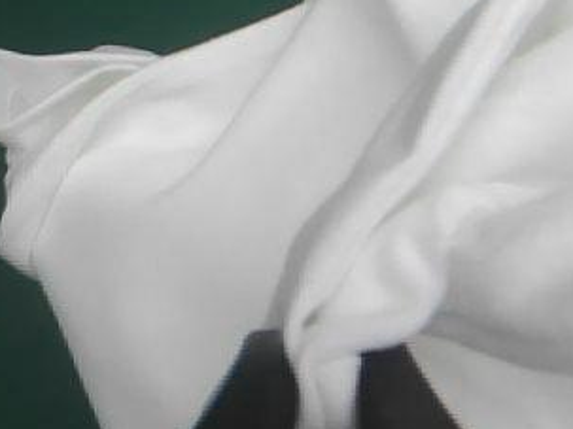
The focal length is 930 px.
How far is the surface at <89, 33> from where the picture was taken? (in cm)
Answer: 28.2 centimetres
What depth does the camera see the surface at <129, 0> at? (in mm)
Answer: 278 millimetres
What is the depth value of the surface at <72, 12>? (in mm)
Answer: 287 millimetres
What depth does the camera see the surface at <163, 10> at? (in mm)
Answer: 273 millimetres
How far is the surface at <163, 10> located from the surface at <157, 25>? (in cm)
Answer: 0.5 centimetres
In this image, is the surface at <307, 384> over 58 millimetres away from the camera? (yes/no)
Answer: Yes
